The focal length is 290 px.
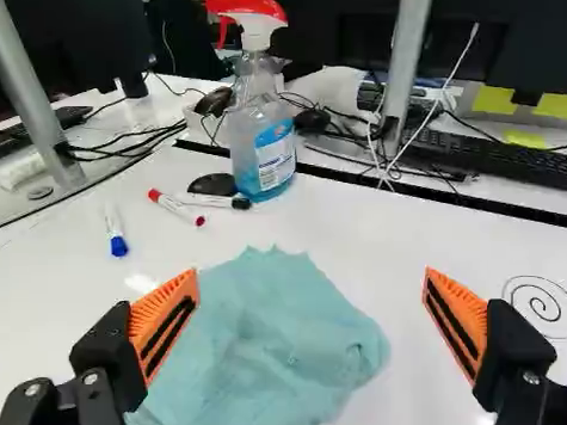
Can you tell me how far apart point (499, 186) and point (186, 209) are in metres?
0.518

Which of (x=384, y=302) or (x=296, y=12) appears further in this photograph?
(x=296, y=12)

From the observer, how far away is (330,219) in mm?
424

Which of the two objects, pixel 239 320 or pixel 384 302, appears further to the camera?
pixel 384 302

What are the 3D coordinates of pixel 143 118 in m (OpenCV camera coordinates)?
(-0.391, -0.264, 0.838)

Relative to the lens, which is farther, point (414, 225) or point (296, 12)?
point (296, 12)

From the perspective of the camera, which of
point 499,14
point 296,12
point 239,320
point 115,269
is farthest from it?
point 296,12

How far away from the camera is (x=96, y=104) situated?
94.7 cm

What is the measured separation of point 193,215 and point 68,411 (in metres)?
0.322

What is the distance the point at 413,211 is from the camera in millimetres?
429

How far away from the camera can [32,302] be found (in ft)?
1.060

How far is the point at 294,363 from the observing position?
230mm

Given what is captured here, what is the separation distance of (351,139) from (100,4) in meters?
0.530

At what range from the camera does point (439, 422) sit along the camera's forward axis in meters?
0.219

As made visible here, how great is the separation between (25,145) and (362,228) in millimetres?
802

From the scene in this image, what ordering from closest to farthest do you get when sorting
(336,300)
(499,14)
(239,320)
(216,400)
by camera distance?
(216,400)
(239,320)
(336,300)
(499,14)

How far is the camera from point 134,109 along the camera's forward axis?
906mm

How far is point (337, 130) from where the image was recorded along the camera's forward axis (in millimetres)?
622

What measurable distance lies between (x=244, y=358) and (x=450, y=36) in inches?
22.01

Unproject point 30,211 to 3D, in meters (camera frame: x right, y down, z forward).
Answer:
(-0.404, -0.001, 0.485)

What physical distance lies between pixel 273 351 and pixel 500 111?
61.8 centimetres

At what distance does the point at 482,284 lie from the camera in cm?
32.0

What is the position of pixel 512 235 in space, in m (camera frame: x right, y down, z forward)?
(0.327, 0.033, 0.379)
